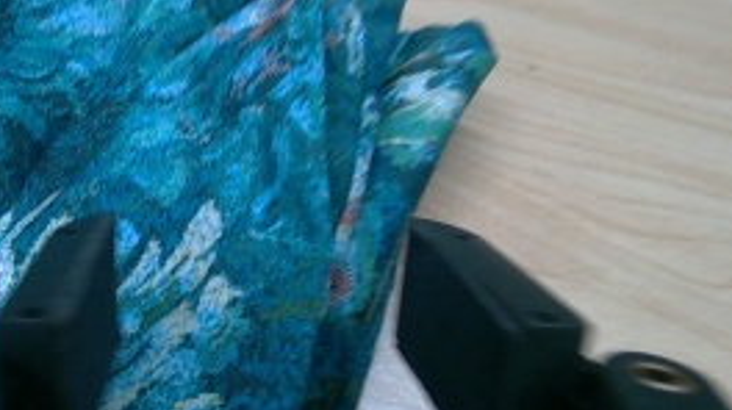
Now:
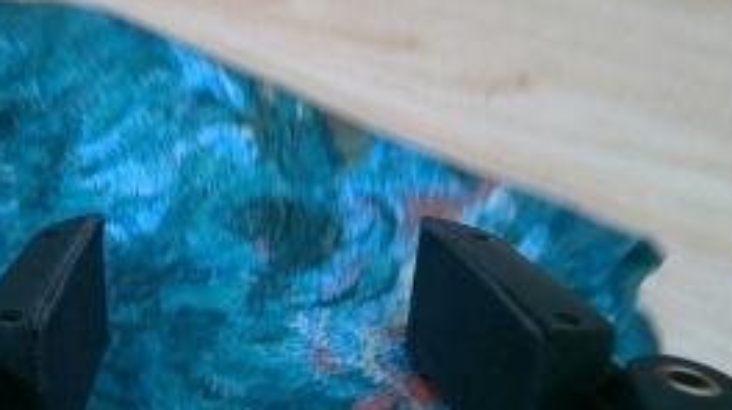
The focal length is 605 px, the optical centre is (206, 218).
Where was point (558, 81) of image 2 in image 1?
out of view
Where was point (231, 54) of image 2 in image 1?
out of view
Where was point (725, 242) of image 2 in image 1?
hidden
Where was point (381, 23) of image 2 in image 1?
out of view
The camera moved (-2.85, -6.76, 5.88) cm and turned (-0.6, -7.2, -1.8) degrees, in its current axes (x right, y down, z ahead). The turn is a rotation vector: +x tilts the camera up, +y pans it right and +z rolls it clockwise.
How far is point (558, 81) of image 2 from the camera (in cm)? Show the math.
Match in image 1: out of view, so can't triangulate
Estimated depth ≈ 16.4 cm
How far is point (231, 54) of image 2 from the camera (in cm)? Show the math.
Match in image 1: out of view, so can't triangulate
Estimated depth ≈ 18.8 cm
